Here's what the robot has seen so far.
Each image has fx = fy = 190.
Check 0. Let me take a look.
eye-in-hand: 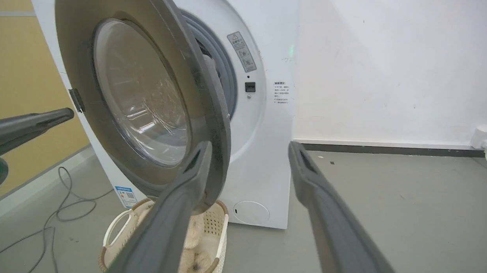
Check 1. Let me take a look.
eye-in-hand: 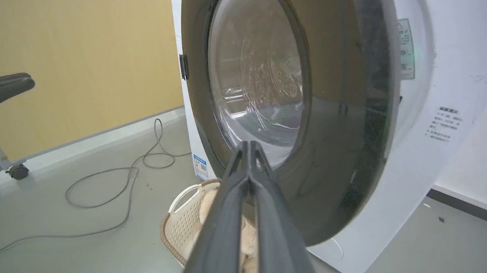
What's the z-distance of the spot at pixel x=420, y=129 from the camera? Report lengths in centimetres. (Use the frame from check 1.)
25.6 centimeters
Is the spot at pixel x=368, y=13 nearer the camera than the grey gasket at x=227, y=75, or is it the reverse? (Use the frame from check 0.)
the grey gasket at x=227, y=75
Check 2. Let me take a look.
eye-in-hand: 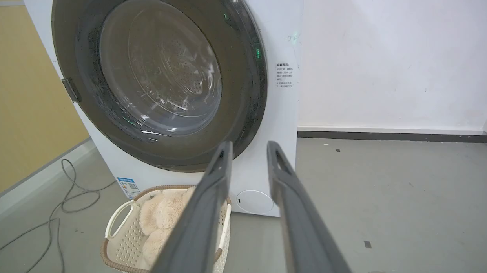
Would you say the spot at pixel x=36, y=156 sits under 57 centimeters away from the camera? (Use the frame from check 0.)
no
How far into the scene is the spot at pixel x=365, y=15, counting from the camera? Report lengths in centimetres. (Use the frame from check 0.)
69.4 centimeters
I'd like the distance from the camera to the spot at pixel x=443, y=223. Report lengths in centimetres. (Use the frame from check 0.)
58.9 centimeters
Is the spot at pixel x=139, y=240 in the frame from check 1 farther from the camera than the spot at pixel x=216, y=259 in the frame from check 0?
yes
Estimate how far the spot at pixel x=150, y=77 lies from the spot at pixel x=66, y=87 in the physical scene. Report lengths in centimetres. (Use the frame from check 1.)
35.7 centimeters
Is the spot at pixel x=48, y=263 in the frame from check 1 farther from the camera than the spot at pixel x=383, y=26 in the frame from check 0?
no
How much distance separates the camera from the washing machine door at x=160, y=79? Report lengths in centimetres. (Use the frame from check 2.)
48.0 centimeters
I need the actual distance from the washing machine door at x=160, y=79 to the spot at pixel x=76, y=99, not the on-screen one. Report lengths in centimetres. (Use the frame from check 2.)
20.5 centimeters
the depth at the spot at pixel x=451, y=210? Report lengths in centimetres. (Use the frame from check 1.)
65.7 centimeters
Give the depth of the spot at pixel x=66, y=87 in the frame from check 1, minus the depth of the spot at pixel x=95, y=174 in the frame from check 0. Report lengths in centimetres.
-18.7 centimeters
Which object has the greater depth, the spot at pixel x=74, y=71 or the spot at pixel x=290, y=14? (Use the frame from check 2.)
the spot at pixel x=74, y=71
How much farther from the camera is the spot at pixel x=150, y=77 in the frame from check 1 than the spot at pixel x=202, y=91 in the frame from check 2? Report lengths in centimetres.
54.5 centimeters
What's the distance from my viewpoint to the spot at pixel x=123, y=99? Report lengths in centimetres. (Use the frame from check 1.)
96.4 centimeters
